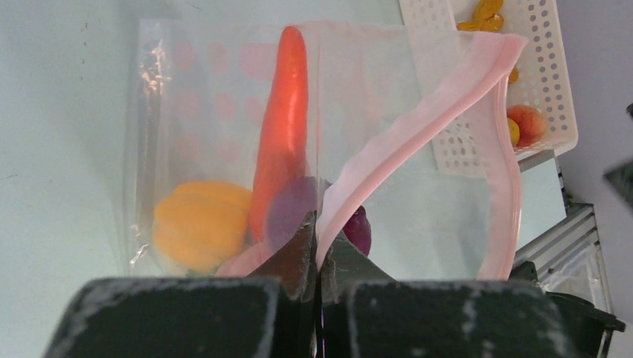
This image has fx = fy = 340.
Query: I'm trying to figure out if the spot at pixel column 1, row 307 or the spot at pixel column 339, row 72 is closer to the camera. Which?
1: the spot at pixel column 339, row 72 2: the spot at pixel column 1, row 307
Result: 2
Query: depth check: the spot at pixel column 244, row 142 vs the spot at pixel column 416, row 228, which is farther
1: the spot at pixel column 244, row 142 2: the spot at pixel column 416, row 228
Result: 2
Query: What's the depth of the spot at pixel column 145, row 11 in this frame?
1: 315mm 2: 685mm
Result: 1
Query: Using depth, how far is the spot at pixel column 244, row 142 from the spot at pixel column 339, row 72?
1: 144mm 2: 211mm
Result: 1
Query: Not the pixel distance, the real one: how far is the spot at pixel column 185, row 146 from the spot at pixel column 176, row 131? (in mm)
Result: 16mm
